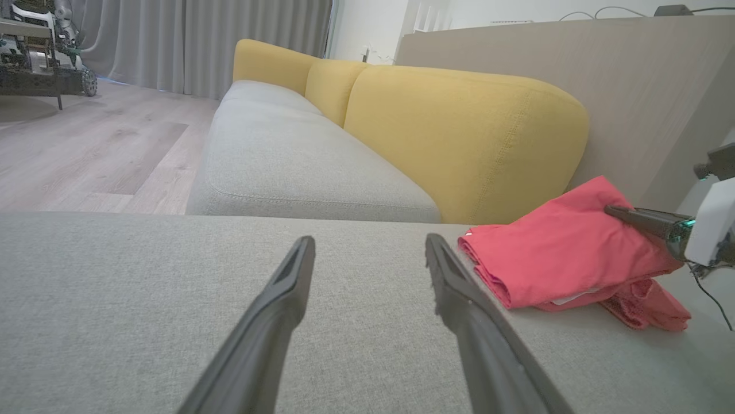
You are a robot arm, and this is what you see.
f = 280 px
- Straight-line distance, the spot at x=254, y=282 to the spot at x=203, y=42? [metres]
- Just about 3.574m.
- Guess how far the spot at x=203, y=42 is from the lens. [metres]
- Around 2.912m.
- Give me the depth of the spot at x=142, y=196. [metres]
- Somewhere near 1.015m.
